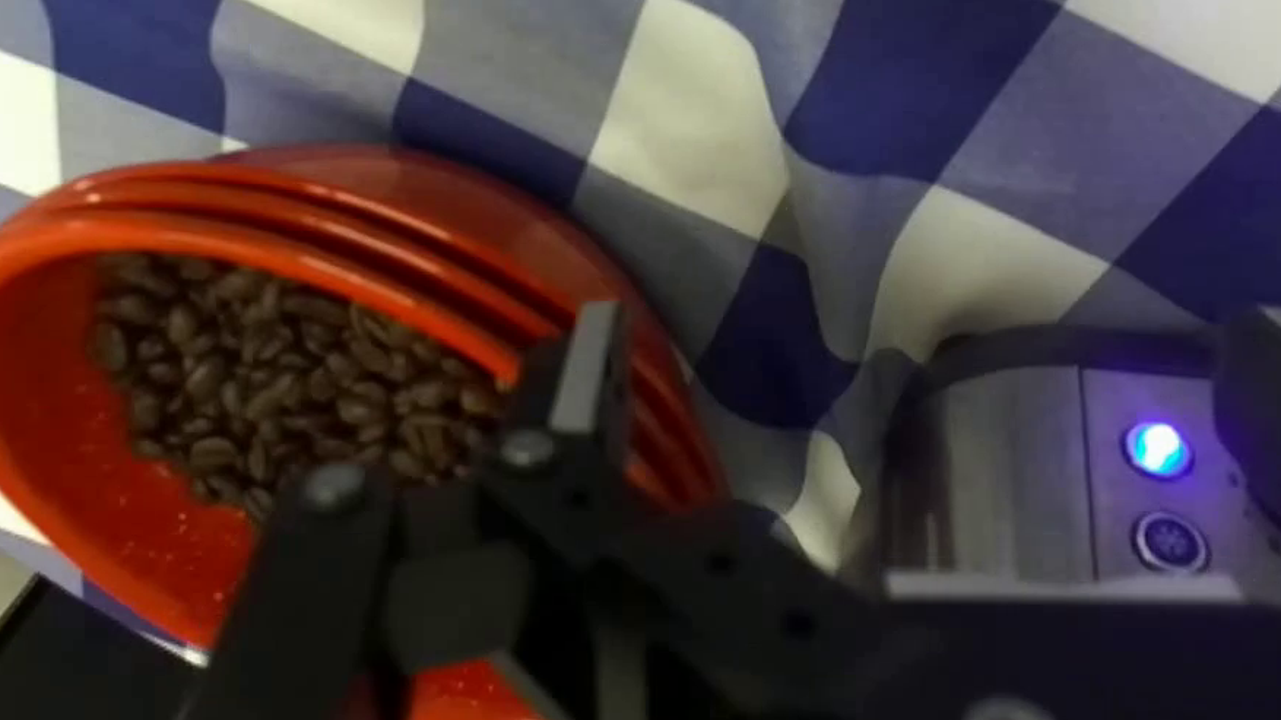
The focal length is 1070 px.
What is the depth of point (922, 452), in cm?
20.9
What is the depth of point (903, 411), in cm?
22.4
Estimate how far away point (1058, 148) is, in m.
0.20
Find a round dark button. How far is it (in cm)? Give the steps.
Location: (1167, 542)
Endpoints: (1134, 539), (1207, 544)
Apparent size = √((1207 − 1134)² + (544 − 539)²) = 73 px
Actual size ≈ 1.1 cm
Depth = focal length × actual size / apparent size = 1070 × 1.1 / 73 = 16.1 cm
